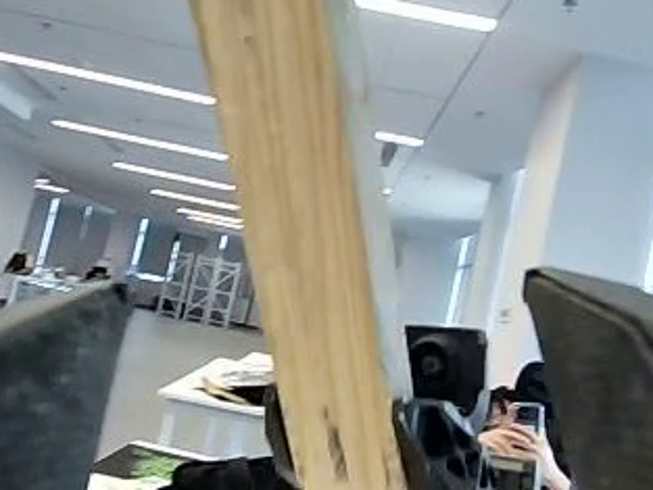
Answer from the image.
Input: From the camera, how far is the spot at pixel (614, 345)? Reply in plain English.
Output: Approximately 0.073 meters.
Input: The spot at pixel (101, 322) is less than 0.2 meters from camera, true? Return a boolean.
Output: true
Input: For this image, determine the depth of the spot at pixel (620, 443). Reply in plain English.
Output: 0.072 meters or so.
Input: Guess how far the spot at pixel (36, 474) is from the lens. Reply in plain English.
Output: It's 0.068 meters away.
Input: How far off is the spot at pixel (36, 474) from the spot at pixel (101, 322)? Reply in plain English.
Output: Looks like 0.023 meters.
Input: I'd like the distance from the camera to the spot at pixel (30, 372). Reply in plain English.
Output: I'd say 0.067 meters.
